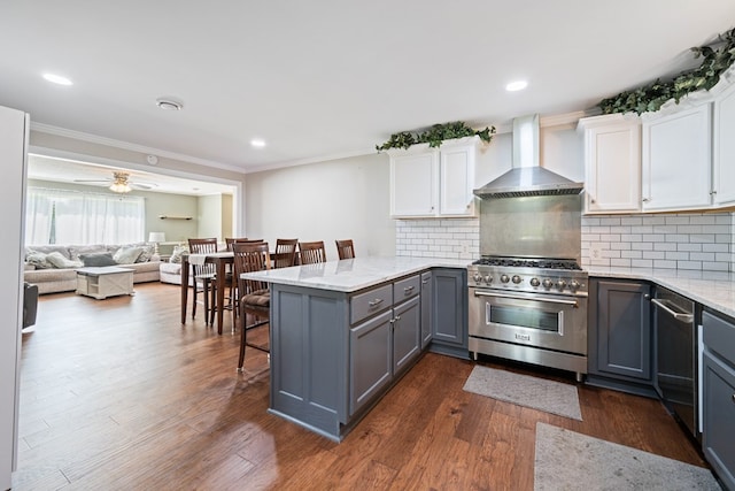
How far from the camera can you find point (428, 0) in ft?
5.20

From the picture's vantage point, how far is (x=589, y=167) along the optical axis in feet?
8.94

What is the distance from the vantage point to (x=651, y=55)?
206cm

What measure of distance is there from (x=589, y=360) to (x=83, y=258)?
9.22 m

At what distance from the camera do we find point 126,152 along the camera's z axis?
4156mm

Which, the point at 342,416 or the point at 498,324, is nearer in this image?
the point at 342,416

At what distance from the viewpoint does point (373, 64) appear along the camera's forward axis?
2.20m

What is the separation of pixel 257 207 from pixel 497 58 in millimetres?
4666

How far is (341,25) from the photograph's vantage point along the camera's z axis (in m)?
1.78

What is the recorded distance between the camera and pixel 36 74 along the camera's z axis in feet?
7.64

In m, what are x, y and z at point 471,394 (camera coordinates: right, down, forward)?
(0.82, 1.17, 2.39)

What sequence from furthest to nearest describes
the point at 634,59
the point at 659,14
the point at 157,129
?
1. the point at 157,129
2. the point at 634,59
3. the point at 659,14

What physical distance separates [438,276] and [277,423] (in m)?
1.94

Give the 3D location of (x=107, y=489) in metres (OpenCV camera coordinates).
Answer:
(-1.25, 1.17, 1.46)

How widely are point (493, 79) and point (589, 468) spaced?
2.62 m

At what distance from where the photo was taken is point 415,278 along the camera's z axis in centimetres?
274

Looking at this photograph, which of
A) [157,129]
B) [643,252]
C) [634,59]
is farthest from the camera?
[157,129]

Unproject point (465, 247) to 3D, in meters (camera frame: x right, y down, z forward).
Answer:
(1.16, 0.03, 3.58)

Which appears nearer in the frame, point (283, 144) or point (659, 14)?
point (659, 14)

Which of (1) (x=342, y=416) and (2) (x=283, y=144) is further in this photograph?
(2) (x=283, y=144)

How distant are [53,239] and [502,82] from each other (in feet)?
33.5

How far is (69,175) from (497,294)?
9085 mm

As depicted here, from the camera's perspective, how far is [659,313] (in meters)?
2.18
